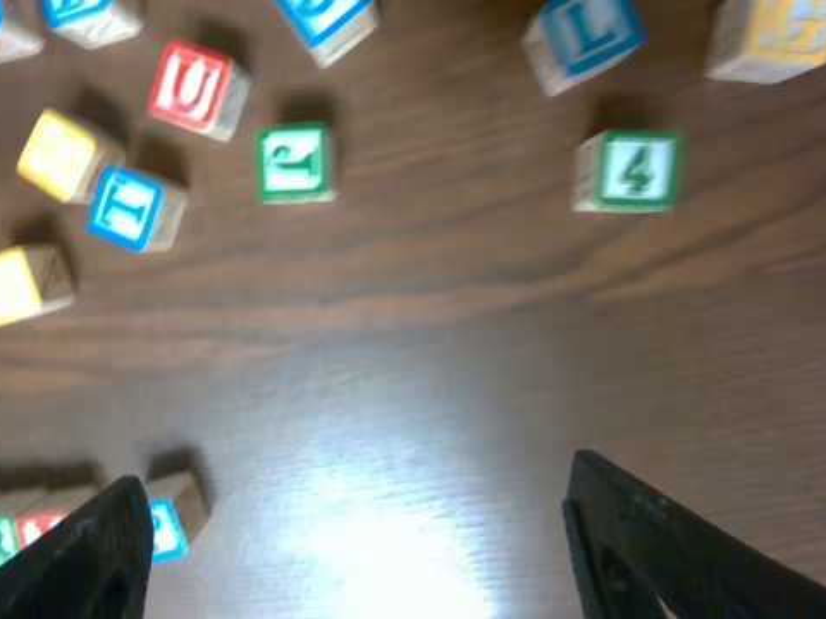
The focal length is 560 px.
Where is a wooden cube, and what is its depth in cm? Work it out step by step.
Position in the image: (23, 284)
Edge pixels: (10, 248), (33, 317)
Apparent span = √((33 − 10)² + (317 − 248)²) = 73 px
True span ≈ 3.4 cm
Distance = focal length × true span / apparent span = 560 × 3.4 / 73 = 26.1 cm
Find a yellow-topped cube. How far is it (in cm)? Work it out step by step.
Position in the image: (67, 148)
Edge pixels: (51, 194), (87, 127)
Apparent span = √((87 − 51)² + (194 − 127)²) = 76 px
True span ≈ 3.5 cm
Distance = focal length × true span / apparent span = 560 × 3.5 / 76 = 25.8 cm
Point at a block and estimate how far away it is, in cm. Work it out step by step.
Position in the image: (202, 85)
Edge pixels: (157, 76), (244, 104)
Apparent span = √((244 − 157)² + (104 − 76)²) = 91 px
True span ≈ 4.0 cm
Distance = focal length × true span / apparent span = 560 × 4.0 / 91 = 24.6 cm
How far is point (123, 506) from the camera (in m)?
0.086
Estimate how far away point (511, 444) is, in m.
0.272
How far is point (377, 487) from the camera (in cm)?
28.5
